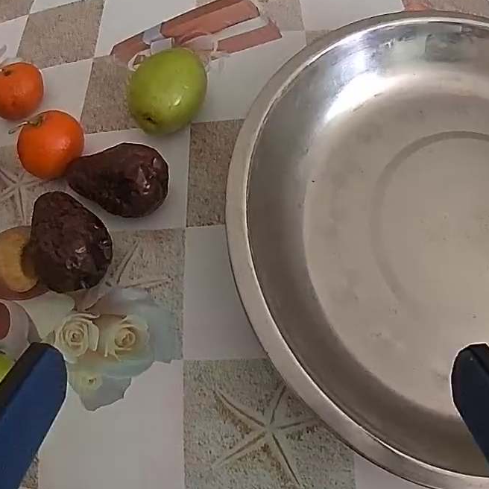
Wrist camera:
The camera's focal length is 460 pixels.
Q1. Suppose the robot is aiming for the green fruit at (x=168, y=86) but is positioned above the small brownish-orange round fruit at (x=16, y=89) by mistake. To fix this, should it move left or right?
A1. right

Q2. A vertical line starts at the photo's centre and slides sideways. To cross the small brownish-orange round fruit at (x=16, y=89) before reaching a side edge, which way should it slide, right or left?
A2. left

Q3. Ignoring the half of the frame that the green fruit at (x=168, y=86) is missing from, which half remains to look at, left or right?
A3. left

